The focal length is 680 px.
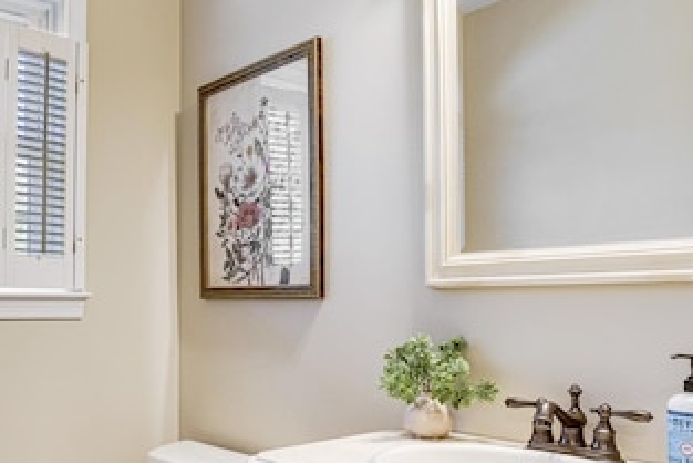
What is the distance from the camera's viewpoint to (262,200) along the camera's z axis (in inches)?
76.6

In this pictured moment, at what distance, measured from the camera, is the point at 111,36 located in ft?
7.05

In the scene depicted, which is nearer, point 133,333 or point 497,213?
point 497,213

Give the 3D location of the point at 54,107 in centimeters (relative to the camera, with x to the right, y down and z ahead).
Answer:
(-87, -37, 196)

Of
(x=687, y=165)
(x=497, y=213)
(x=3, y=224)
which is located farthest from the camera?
(x=3, y=224)

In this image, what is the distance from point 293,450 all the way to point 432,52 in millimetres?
893

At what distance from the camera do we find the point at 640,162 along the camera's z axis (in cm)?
130

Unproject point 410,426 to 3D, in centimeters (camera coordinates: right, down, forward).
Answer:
(13, 41, 141)

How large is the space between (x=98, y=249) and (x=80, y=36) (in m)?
0.65

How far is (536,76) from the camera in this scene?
144cm

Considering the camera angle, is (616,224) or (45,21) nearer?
(616,224)

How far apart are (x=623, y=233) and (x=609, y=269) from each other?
70 mm

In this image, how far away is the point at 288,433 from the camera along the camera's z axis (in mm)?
1834

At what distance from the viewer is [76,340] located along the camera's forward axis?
1.96 metres

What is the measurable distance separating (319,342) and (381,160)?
0.49m

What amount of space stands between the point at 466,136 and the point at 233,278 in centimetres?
84

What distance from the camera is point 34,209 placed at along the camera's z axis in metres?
1.90

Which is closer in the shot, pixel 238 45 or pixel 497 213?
pixel 497 213

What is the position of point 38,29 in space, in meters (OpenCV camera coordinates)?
(-0.91, -0.59, 1.96)

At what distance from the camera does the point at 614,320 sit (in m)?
1.28

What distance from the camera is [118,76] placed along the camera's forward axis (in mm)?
2154

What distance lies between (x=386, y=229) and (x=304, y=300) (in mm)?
324

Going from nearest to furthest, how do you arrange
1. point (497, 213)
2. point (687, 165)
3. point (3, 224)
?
point (687, 165) → point (497, 213) → point (3, 224)
